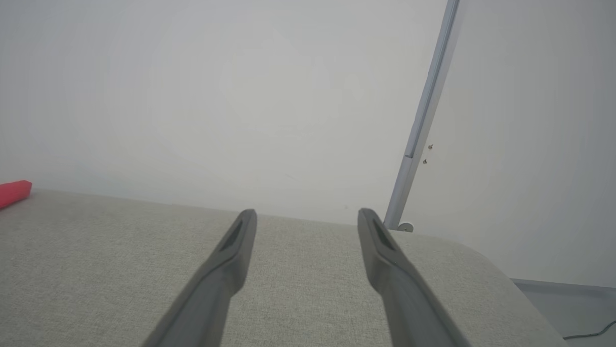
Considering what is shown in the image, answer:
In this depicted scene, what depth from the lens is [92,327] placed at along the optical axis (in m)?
0.217

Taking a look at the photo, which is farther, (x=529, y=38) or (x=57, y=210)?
(x=529, y=38)

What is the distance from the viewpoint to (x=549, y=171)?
0.649 meters

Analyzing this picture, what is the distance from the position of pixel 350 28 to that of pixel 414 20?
0.135 meters

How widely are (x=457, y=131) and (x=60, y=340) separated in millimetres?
744

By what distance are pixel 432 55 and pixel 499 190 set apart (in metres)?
0.401

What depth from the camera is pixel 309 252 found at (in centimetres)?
35.7

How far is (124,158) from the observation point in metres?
0.569

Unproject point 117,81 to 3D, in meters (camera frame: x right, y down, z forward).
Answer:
(-0.409, -0.198, 0.510)

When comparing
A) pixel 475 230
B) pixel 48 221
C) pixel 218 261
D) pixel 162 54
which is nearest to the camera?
pixel 218 261

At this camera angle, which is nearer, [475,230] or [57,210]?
[57,210]

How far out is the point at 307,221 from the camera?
434mm

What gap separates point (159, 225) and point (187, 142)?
243mm

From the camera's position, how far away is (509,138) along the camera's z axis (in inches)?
24.11

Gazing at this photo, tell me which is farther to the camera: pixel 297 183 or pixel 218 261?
pixel 297 183

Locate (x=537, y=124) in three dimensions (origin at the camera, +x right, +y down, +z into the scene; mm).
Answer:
(562, -120, 604)

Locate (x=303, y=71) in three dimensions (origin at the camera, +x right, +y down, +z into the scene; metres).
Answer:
(-0.010, -0.217, 0.526)

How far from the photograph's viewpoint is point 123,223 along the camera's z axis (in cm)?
37.2

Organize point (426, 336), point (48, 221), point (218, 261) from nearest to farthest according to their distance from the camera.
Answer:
point (426, 336) < point (218, 261) < point (48, 221)

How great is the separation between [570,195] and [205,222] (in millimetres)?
938

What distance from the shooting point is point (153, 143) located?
1.839ft

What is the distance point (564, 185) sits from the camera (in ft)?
2.184

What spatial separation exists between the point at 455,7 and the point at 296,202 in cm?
55.1
